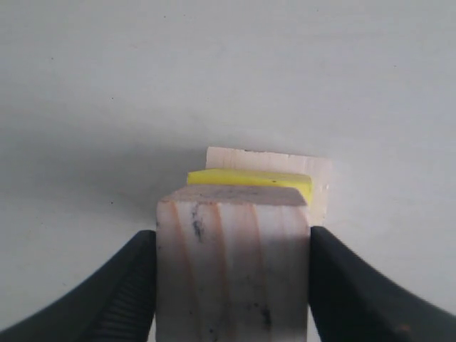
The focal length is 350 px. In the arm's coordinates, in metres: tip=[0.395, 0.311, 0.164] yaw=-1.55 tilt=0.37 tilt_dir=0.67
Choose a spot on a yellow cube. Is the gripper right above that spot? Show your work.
Yellow cube: pixel (249, 179)
Where the gripper would land: (231, 256)
Offset right in the picture ≈ -0.002 m
Offset up in the picture ≈ 0.020 m
Picture right, in the arm's axes = (cos(yaw), sin(yaw)) = (cos(-1.55), sin(-1.55)) = (0.021, -1.000)
Picture up, in the arm's axes = (-sin(yaw), cos(yaw)) = (1.000, 0.021)
Move = offset right × picture right + offset up × picture up = -0.002 × (0.021, -1.000) + 0.020 × (1.000, 0.021) = (0.020, 0.002) m
New position = tip + move = (0.395, 0.311) + (0.020, 0.002) = (0.415, 0.313) m
Distance to move = √(0.020² + 0.002²) = 0.02010 m
Lined up (within 0.02 m)? 0.02010 ≥ 0.02, so no
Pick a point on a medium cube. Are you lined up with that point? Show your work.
Medium cube: pixel (234, 263)
Where the gripper would land: (231, 256)
Offset right in the picture ≈ 0.003 m
Offset up in the picture ≈ 0.001 m
Picture right, in the arm's axes = (cos(yaw), sin(yaw)) = (cos(-1.55), sin(-1.55)) = (0.021, -1.000)
Picture up, in the arm's axes = (-sin(yaw), cos(yaw)) = (1.000, 0.021)
Move = offset right × picture right + offset up × picture up = 0.003 × (0.021, -1.000) + 0.001 × (1.000, 0.021) = (0.001, -0.003) m
New position = tip + move = (0.395, 0.311) + (0.001, -0.003) = (0.396, 0.308) m
Distance to move = √(0.001² + (-0.003)²) = 0.003 m
Lined up (within 0.02 m)? 0.003 < 0.02, so yes
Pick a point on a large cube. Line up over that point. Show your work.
Large cube: pixel (321, 186)
Where the gripper would land: (231, 256)
Offset right in the picture ≈ 0.035 m
Offset up in the picture ≈ 0.011 m
Picture right, in the arm's axes = (cos(yaw), sin(yaw)) = (cos(-1.55), sin(-1.55)) = (0.021, -1.000)
Picture up, in the arm's axes = (-sin(yaw), cos(yaw)) = (1.000, 0.021)
Move = offset right × picture right + offset up × picture up = 0.035 × (0.021, -1.000) + 0.011 × (1.000, 0.021) = (0.012, -0.035) m
New position = tip + move = (0.395, 0.311) + (0.012, -0.035) = (0.407, 0.276) m
Distance to move = √(0.012² + (-0.035)²) = 0.037 m
Lined up to begin with (within 0.02 m)? 0.037 ≥ 0.02, so no
